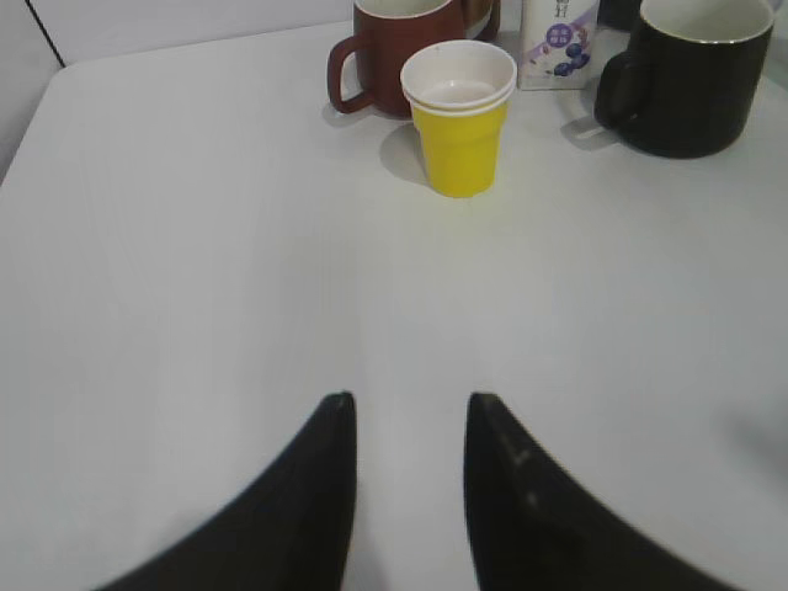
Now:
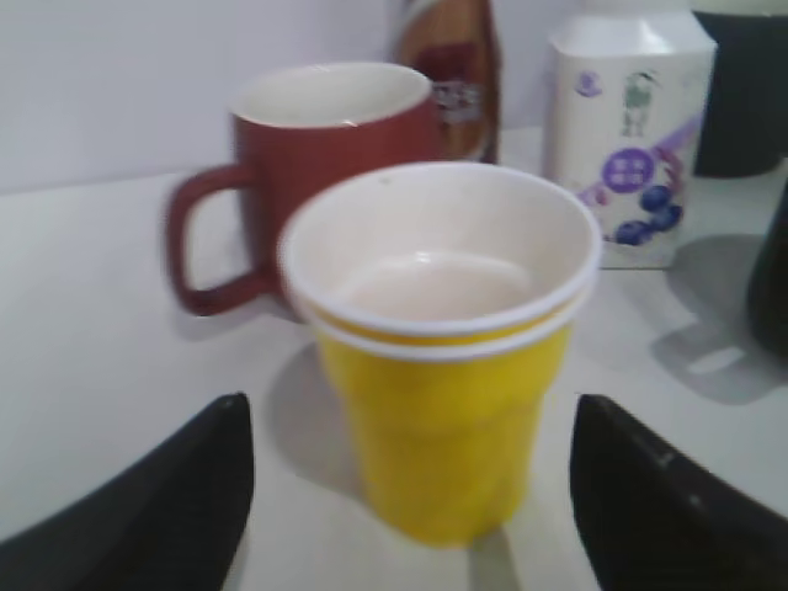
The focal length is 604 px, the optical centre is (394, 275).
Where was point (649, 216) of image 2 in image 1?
[571, 60]
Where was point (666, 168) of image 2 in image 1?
[578, 34]
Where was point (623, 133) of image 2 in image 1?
[556, 15]
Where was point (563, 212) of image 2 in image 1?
[508, 62]
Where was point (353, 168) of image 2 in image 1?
[421, 38]
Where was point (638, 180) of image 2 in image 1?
[564, 40]
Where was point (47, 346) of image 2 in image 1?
[266, 131]
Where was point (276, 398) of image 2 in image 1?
[384, 151]
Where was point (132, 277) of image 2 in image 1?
[295, 97]
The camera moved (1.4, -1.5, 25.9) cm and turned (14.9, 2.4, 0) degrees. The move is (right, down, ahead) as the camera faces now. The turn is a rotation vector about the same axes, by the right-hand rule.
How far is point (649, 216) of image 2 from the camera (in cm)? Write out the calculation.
In image 1: (571, 60)
Lens distortion: small
With the camera's turn undone = (571, 60) rotated by (-14.9, -2.4, 0) degrees = (535, 227)
Disparity in x = 535 − 649 = -114 px
Pixels from centre = 535 − 394 = 141 px
Depth = (focal length × move right − pixels from centre × move ahead) / disparity = (604 × 1.4 − 141 × 25.9) / (-114) = (845.6 − 3651.9) / (-114) = -2806.3 / (-114) = 24.6 cm
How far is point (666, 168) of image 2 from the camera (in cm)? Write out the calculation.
In image 1: (578, 34)
Lens distortion: small
With the camera's turn undone = (578, 34) rotated by (-14.9, -2.4, 0) degrees = (540, 204)
Disparity in x = 540 − 666 = -126 px
Pixels from centre = 540 − 394 = 146 px
Depth = (focal length × move right − pixels from centre × move ahead) / disparity = (604 × 1.4 − 146 × 25.9) / (-126) = (845.6 − 3781.4) / (-126) = -2935.8 / (-126) = 23.3 cm
